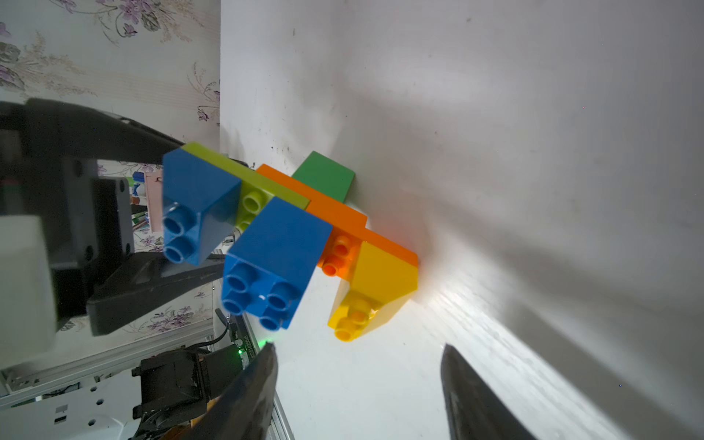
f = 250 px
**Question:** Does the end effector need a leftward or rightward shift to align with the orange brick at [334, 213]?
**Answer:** Left.

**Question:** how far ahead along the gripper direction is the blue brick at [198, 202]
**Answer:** Approx. 3 cm.

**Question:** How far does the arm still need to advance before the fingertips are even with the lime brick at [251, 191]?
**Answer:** Approx. 5 cm.

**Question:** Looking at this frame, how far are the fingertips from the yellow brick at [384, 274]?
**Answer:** Approx. 3 cm.

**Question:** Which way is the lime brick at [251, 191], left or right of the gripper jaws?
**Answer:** Left.

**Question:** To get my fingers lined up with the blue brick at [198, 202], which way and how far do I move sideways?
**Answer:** 7 cm to the left.

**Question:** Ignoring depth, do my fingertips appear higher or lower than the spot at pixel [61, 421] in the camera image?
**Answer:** Higher.

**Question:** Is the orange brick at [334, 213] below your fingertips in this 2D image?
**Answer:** No.

